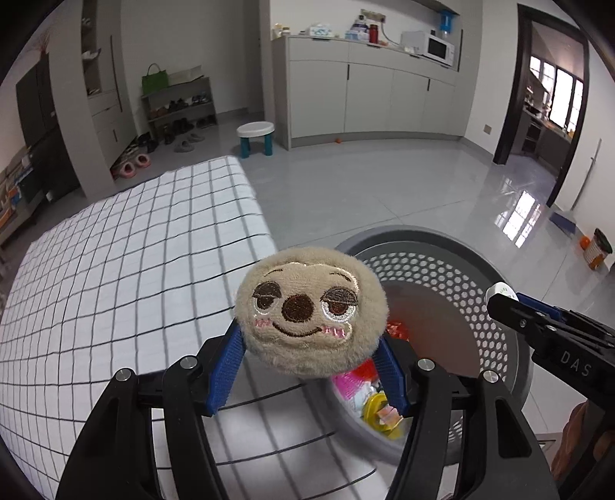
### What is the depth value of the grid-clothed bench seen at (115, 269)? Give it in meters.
0.25 m

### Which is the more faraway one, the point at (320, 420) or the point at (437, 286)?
the point at (437, 286)

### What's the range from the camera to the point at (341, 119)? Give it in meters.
1.49 m

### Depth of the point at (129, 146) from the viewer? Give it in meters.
1.82 m

